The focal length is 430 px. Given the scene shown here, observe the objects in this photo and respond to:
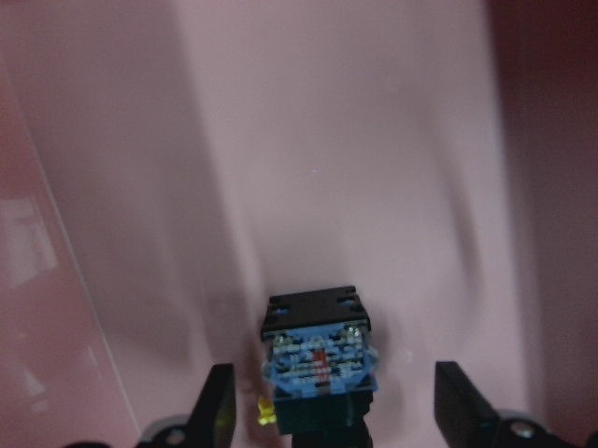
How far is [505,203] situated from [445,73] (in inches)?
1.98

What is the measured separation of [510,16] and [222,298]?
13.6cm

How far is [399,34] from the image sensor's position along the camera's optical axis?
0.140 m

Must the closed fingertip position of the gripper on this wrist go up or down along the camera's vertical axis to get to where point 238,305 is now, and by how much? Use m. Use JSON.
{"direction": "up", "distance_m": 0.028}

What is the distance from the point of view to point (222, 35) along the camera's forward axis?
0.456 ft

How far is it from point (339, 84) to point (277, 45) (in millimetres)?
24

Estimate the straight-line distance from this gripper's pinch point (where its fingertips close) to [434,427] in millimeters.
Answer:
51

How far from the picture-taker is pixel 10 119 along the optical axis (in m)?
0.144

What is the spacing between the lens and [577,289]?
16.2 centimetres

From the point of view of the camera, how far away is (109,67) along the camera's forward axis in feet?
0.462

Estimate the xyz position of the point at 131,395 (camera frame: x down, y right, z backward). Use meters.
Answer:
(0.066, -0.066, -0.169)

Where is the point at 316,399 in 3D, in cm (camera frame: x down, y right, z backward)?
(5.2, 0.5, -12.9)

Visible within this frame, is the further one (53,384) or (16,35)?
(53,384)

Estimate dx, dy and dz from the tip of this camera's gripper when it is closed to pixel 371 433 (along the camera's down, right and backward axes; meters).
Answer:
(0.027, 0.017, -0.016)

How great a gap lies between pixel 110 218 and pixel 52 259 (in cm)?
2.7

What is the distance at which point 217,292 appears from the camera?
0.160 metres

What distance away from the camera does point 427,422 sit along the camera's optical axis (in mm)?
175

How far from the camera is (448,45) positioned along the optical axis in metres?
0.141

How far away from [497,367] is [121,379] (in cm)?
14.6

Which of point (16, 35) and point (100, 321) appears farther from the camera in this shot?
point (100, 321)

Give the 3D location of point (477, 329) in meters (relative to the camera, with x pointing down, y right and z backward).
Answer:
(0.040, 0.068, -0.165)

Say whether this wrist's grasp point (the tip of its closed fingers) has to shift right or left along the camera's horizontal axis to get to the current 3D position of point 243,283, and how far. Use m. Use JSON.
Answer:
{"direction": "left", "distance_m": 0.033}

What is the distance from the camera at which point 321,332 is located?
131 millimetres

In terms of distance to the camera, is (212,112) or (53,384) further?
(53,384)

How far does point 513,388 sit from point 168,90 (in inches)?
6.73
